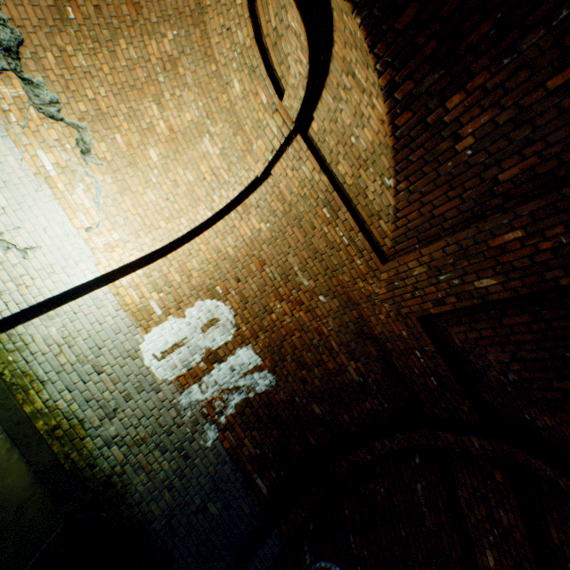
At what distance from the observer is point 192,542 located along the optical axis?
409cm

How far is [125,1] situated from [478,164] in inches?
205

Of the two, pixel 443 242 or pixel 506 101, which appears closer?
pixel 506 101

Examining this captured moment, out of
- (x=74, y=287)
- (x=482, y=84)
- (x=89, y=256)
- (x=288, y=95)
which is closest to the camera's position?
(x=482, y=84)

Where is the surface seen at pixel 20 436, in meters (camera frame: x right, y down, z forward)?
(-3.22, 1.85, 3.46)

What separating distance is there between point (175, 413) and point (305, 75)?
187 inches

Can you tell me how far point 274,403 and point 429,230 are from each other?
12.4 ft

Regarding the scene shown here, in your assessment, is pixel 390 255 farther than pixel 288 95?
Yes

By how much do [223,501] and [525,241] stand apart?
17.1 feet

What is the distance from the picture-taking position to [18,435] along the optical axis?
11.4 feet

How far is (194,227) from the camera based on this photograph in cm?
482

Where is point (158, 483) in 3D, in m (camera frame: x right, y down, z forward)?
(-1.81, 2.84, 4.09)

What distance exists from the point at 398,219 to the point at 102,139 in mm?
4763

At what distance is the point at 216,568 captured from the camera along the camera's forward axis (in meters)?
4.14

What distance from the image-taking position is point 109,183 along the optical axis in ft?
15.4

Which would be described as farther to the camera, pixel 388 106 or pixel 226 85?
pixel 226 85

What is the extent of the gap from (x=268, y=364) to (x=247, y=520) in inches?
93.9

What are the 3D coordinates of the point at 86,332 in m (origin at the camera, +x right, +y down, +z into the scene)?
(-2.90, 0.70, 4.17)

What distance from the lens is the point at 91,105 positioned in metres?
4.50

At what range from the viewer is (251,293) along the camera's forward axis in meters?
5.08

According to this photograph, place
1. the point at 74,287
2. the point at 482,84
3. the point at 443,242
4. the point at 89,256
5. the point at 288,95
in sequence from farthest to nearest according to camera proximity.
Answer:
the point at 89,256
the point at 74,287
the point at 288,95
the point at 443,242
the point at 482,84

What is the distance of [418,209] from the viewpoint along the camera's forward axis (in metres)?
3.07

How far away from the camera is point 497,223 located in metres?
2.63
